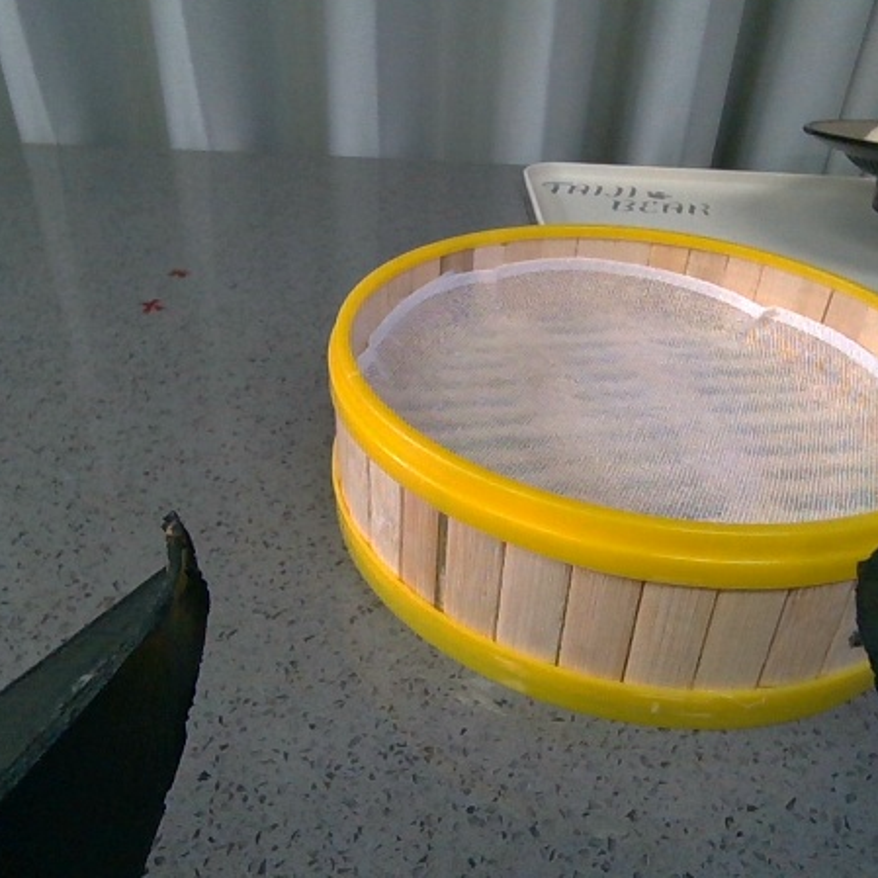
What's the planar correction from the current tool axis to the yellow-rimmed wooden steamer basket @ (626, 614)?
0.033 m to the right and 0.067 m down
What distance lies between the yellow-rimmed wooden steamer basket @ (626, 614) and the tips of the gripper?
0.098 m
